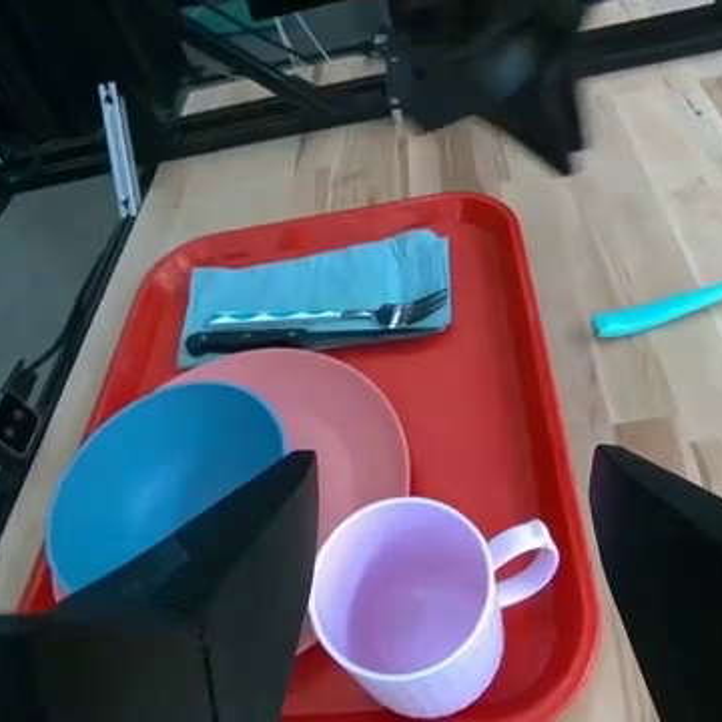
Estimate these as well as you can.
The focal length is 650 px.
How far the fingers are from the dark-handled fork located at 309,319? (Unit: mm)
=> 442
